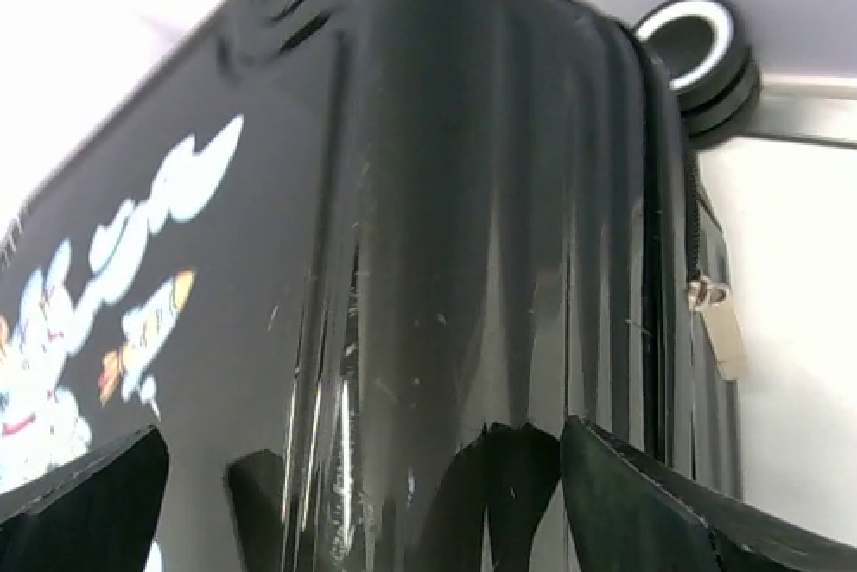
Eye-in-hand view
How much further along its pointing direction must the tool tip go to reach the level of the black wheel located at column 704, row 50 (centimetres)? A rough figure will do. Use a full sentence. The approach depth from the fingertips to the black wheel located at column 704, row 50 is about 22 centimeters.
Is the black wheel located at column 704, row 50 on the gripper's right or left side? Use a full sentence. To grasp the black wheel located at column 704, row 50, the jaws have to slide right.
